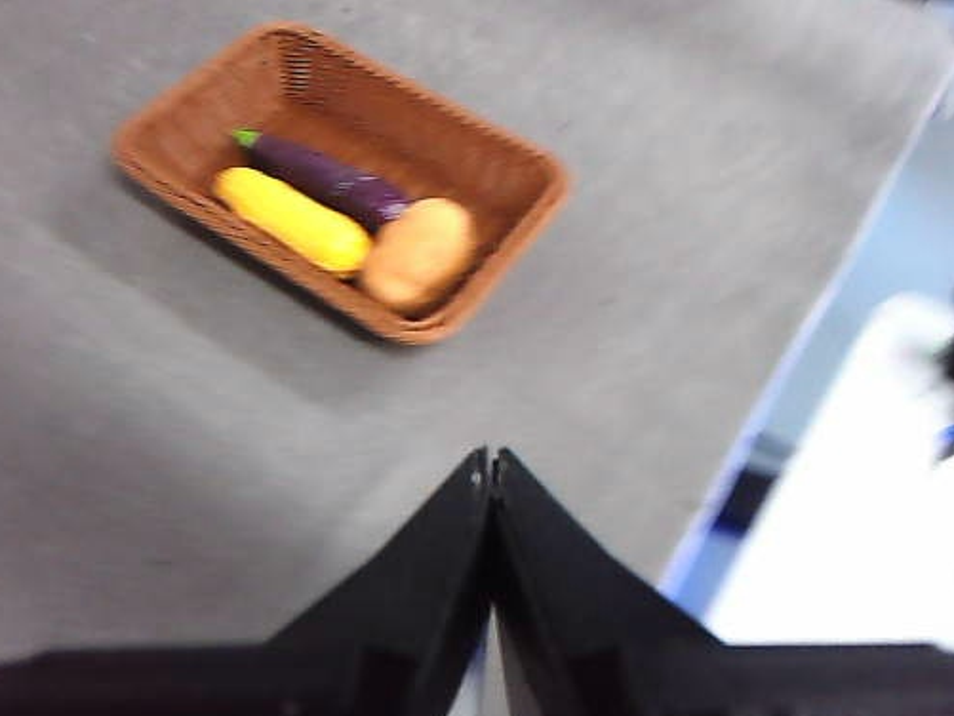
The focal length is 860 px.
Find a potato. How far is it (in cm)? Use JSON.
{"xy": [421, 256], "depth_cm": 57.9}
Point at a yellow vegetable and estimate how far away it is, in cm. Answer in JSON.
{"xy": [292, 219], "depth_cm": 60.1}
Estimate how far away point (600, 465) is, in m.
0.568
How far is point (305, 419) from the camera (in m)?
0.574
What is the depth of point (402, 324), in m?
0.544
